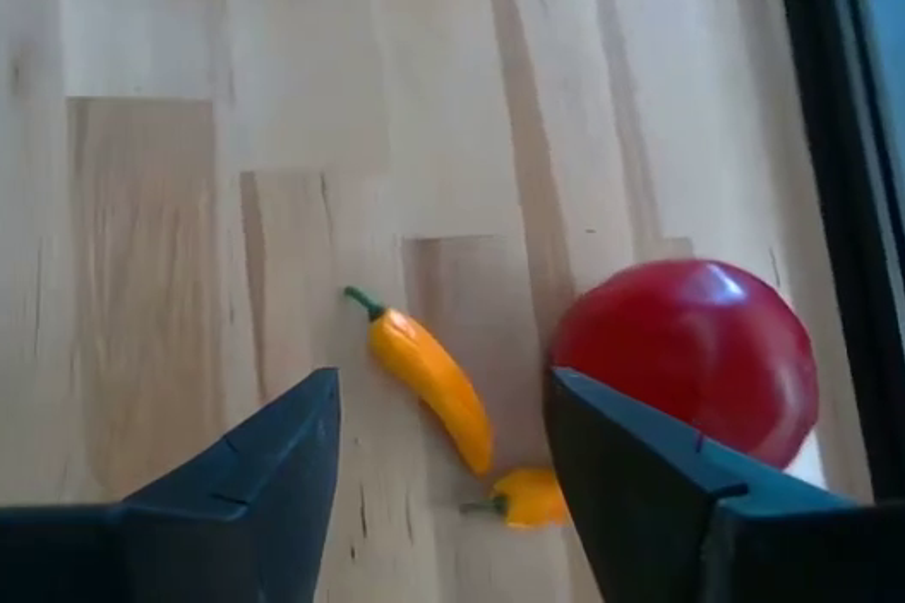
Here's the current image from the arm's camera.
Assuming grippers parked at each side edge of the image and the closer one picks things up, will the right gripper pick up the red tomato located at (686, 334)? Yes
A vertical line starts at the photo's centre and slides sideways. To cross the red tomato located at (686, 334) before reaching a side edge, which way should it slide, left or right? Right
